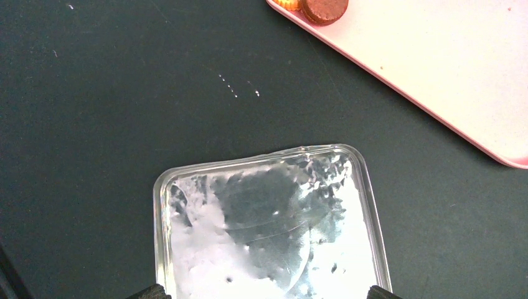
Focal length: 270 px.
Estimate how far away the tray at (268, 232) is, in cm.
23.5
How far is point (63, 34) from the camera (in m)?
0.284
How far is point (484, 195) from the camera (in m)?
0.226
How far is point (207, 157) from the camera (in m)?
0.249
